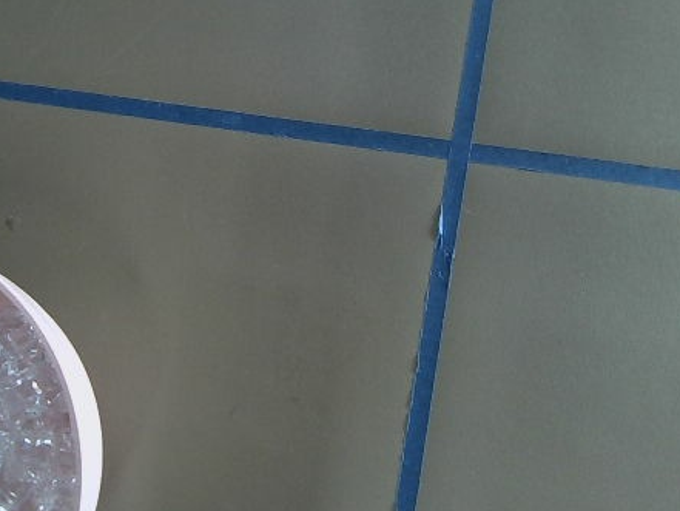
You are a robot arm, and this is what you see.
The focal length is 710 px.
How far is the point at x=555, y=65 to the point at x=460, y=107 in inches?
2.1 inches

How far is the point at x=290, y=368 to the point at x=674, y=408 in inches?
7.4 inches

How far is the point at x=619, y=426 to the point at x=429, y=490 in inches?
3.8 inches

